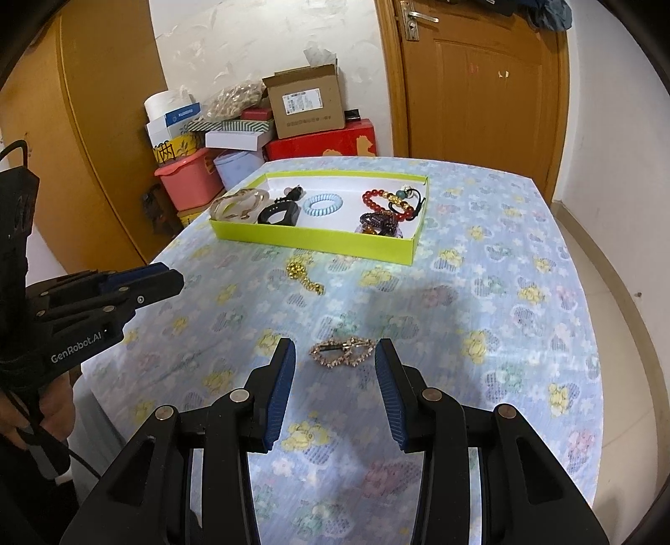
Prompt: I need to know which of the rhinestone double-heart clip at column 342, row 352 and point column 486, row 190 is farther from the camera.
Response: point column 486, row 190

Prompt: From where the camera is, is the lime-green tray at column 318, row 243 the more distant one compared to point column 378, row 403? Write 1 for yes and 0 for no.
Response: 1

Prompt: Find the distance between point column 393, row 477 and the camera. Measure in cm. A rough figure will do. Number only.
Response: 12

Prompt: Checking: how far is the lime-green tray at column 318, row 243 from the rhinestone double-heart clip at column 342, row 352? Measure in cm. A rough figure will do. Number only.
Response: 13

Prompt: i need the depth for point column 274, row 165
Measure in cm. A rough figure will do. Number only.
Response: 54

